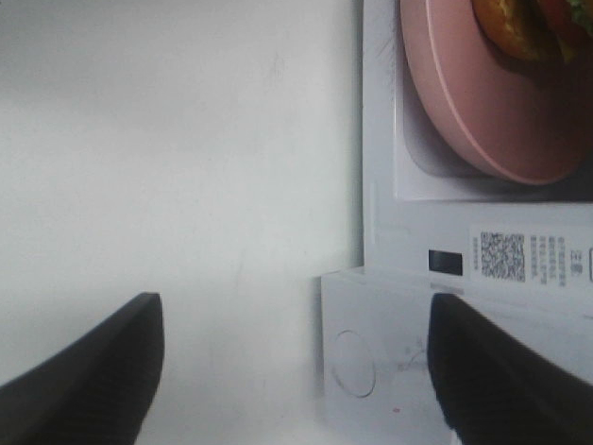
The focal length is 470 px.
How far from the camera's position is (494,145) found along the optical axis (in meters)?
0.275

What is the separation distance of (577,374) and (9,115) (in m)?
0.248

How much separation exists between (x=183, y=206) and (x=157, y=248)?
2.6cm

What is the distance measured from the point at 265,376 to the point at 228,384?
0.080ft

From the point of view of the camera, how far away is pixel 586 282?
0.173 metres

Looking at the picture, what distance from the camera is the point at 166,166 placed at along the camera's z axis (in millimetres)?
249

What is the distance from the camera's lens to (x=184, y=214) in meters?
0.256

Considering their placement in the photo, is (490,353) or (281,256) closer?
(490,353)

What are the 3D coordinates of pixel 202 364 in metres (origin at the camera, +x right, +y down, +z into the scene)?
(-0.052, 0.078, 0.266)

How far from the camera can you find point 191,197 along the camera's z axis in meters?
0.257

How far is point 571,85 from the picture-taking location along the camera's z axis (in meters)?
0.327

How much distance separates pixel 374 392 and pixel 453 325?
0.164m

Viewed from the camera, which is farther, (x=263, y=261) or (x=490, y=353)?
(x=263, y=261)

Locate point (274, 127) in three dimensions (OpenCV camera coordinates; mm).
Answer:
(-13, -58, 284)

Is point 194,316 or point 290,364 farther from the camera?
point 290,364

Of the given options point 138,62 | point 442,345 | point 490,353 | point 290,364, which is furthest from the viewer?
point 290,364

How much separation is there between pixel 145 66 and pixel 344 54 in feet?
0.434

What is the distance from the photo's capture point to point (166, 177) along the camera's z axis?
0.819 feet

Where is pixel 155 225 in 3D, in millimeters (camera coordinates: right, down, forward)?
(-74, 1, 247)

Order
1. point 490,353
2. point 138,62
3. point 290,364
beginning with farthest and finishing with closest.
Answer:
point 290,364 → point 138,62 → point 490,353

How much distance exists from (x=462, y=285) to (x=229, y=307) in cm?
12.8

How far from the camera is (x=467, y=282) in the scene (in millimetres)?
218

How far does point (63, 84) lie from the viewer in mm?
220
